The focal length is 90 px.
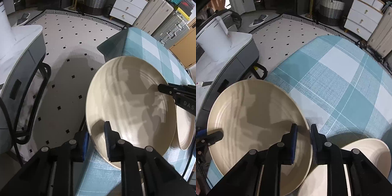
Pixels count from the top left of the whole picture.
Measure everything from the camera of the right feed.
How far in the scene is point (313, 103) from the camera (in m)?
0.140

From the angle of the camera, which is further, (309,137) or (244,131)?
(244,131)

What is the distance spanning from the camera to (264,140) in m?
0.131

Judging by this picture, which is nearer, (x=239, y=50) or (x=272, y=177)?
(x=272, y=177)

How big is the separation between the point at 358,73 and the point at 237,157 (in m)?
0.290

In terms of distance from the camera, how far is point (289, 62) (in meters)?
0.167

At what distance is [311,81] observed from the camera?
0.500 feet

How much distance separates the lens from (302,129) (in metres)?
0.112

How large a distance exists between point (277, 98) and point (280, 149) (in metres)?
0.079

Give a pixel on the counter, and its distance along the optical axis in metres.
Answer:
[337,84], 0.148 metres

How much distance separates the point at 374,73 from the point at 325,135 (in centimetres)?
19.0

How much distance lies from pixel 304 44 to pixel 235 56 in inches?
25.50

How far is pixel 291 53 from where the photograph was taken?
0.735 metres

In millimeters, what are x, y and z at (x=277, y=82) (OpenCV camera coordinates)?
(-29, -27, 156)

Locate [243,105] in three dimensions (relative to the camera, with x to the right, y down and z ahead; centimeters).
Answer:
(-8.8, 1.2, 14.5)

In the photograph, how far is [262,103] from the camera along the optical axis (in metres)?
0.142

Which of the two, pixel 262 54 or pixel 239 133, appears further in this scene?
pixel 262 54

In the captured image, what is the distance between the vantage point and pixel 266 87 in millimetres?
132
